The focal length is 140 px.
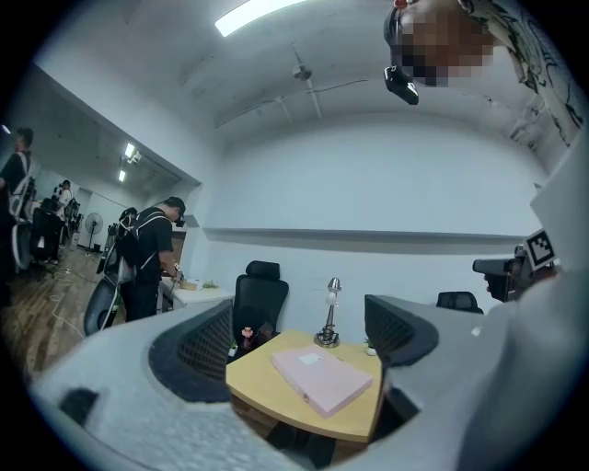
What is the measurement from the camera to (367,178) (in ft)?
3.69

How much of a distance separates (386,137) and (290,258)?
1634 millimetres

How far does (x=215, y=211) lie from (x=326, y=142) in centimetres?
166.2

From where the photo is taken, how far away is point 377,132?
47.69 inches

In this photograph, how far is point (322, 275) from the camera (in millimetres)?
1188

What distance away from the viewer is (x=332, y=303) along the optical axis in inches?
22.78

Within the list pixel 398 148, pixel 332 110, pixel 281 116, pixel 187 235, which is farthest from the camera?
pixel 187 235

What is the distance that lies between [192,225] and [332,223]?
1.98m

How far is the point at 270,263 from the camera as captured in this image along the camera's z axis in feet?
4.39

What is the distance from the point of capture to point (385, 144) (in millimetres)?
1143

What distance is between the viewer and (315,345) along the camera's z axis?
0.56m

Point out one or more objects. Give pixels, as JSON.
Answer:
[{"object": "folder", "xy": [320, 379]}]

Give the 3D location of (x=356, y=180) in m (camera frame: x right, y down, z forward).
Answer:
(0.532, -0.481, 1.154)

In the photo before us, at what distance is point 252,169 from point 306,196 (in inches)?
36.67

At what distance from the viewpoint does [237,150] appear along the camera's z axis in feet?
6.60

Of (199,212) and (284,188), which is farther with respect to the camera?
(199,212)

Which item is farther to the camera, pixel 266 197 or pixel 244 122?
pixel 244 122

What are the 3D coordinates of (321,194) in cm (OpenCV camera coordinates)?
(22.1, -36.3, 123.8)
